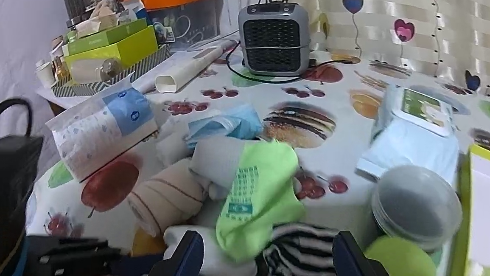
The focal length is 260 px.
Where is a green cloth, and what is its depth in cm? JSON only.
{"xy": [261, 200], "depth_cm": 19.1}
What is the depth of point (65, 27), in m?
0.69
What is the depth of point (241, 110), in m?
0.25
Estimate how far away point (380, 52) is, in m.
0.50
